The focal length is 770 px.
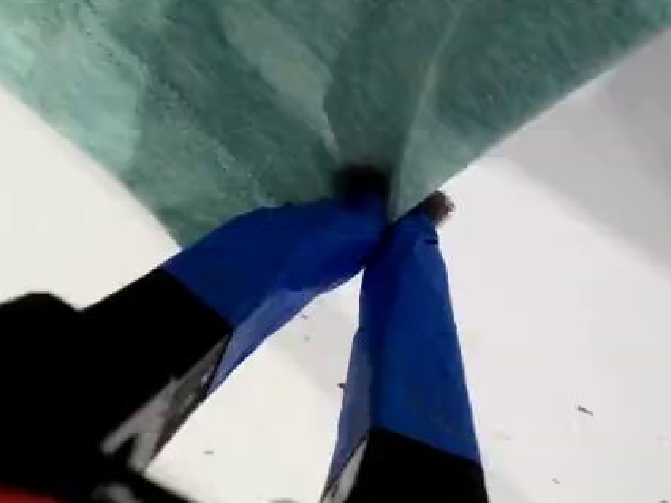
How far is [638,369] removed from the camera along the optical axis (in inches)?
7.41

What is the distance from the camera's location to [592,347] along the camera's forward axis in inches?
7.52

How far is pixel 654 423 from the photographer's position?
19.5cm

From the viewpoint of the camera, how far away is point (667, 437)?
196mm

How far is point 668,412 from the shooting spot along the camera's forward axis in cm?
19.1
